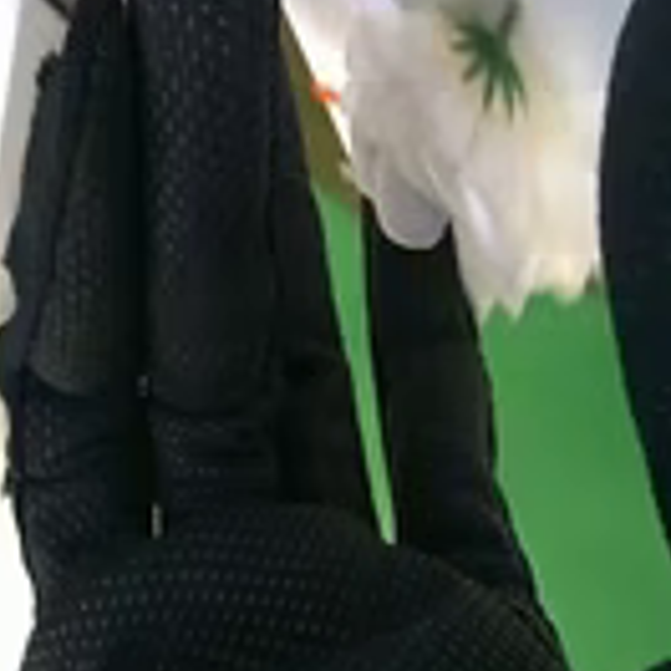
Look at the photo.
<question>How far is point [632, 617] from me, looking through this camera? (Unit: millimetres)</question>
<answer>From the viewpoint of this photo, point [632, 617] is 1107mm away.</answer>
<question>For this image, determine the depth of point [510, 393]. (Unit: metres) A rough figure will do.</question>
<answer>Seen from the camera, point [510, 393] lies at a depth of 1.15m.</answer>
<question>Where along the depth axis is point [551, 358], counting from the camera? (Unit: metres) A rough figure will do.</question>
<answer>From where the picture was taken, point [551, 358] is about 1.14m away.</answer>
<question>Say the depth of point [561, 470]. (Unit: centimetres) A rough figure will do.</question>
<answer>Point [561, 470] lies at roughly 113cm from the camera.</answer>
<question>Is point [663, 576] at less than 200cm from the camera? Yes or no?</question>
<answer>Yes.</answer>
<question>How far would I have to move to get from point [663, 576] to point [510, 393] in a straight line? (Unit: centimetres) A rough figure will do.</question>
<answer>Point [663, 576] and point [510, 393] are 31cm apart.</answer>
